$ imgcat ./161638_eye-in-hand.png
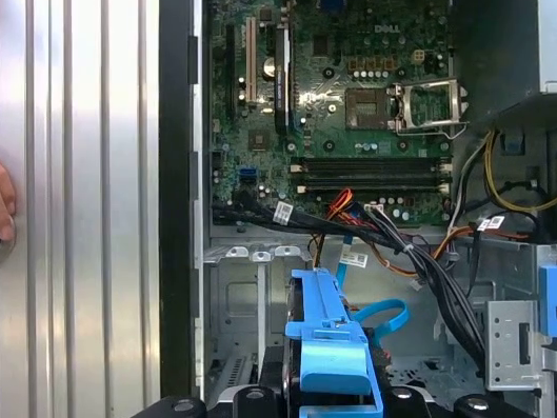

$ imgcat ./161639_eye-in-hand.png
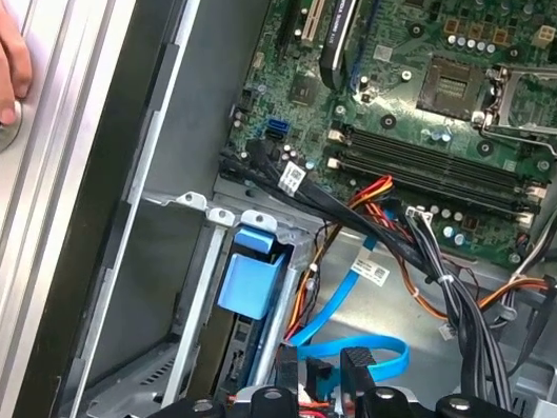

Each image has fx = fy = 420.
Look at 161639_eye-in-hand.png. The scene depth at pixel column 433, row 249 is 26 cm.
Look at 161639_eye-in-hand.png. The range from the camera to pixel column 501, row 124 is 30 cm.
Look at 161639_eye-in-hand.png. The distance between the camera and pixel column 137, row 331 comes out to 28 cm.
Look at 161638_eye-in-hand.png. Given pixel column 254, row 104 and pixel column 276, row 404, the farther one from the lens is pixel column 254, row 104.
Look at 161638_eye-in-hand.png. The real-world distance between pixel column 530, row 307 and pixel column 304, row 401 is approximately 23 cm.
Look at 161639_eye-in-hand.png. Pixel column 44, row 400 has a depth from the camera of 19 cm.
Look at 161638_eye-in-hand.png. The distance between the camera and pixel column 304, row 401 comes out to 11 cm.
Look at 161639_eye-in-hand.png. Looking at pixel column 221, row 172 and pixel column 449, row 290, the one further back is pixel column 221, row 172.
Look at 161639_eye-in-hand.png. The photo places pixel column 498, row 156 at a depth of 31 cm.
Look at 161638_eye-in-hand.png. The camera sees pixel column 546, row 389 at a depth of 27 cm.
